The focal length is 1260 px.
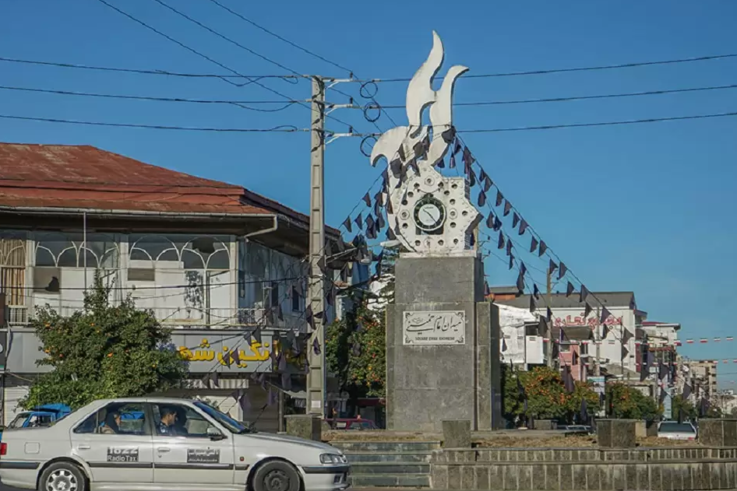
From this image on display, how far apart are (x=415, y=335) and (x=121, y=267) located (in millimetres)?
20236

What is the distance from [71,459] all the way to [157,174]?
1284 inches

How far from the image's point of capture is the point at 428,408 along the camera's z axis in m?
25.5

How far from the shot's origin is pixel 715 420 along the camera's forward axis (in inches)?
906

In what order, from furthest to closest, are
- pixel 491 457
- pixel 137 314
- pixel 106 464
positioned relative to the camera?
pixel 137 314
pixel 491 457
pixel 106 464

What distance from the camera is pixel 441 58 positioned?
27561 millimetres

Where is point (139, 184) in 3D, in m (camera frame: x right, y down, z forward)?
(-8.18, -2.17, 45.10)

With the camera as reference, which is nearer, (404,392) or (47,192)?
(404,392)

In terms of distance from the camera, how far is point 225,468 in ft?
55.4

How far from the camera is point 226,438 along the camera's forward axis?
55.7 ft

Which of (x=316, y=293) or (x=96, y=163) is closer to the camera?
(x=316, y=293)

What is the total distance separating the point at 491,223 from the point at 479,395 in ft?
13.5

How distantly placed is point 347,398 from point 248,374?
1014cm

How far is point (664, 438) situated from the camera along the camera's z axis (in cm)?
2511

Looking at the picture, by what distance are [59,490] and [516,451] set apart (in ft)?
28.1

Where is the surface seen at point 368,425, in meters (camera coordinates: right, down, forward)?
(-0.01, 5.14, 36.14)

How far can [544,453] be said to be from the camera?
2233cm

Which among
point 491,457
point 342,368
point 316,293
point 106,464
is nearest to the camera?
point 106,464

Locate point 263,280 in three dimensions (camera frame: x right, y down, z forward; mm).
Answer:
(-3865, 1293, 46572)

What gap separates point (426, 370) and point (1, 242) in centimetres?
2185

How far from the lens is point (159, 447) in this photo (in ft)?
55.6

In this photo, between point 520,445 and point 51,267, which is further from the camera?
point 51,267

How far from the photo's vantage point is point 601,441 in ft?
73.5
